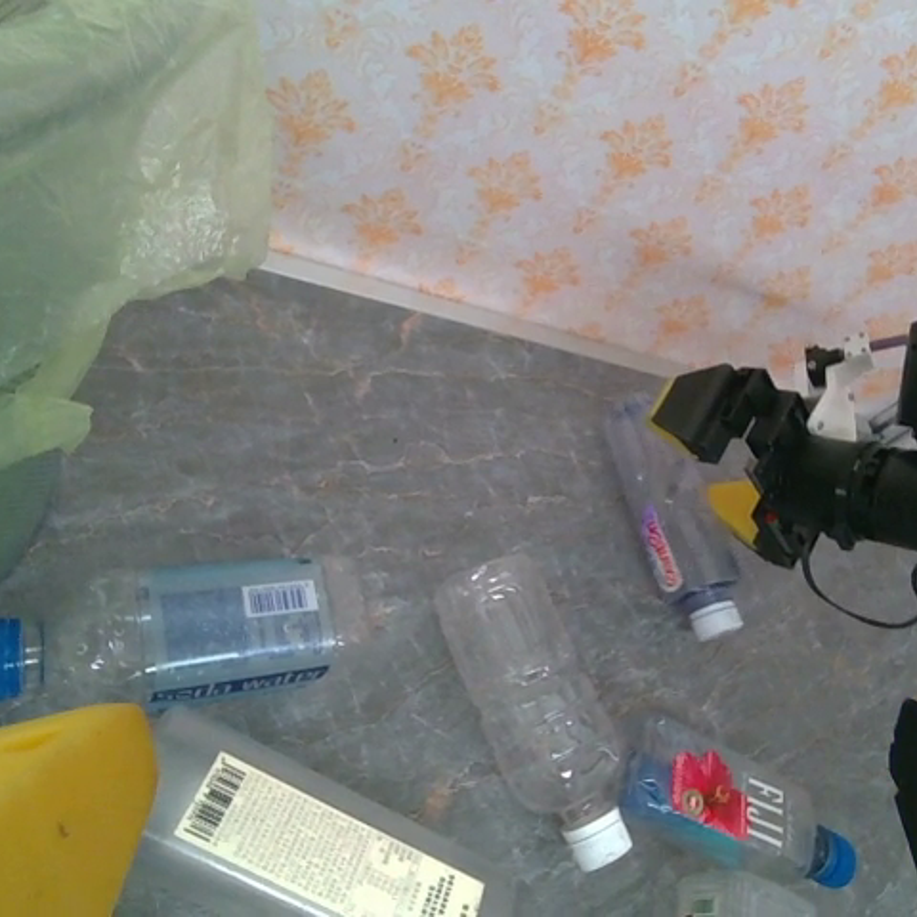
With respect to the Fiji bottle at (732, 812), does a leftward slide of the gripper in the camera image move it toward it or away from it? Away from it.
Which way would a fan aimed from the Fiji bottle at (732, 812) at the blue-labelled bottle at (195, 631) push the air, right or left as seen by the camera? Left.
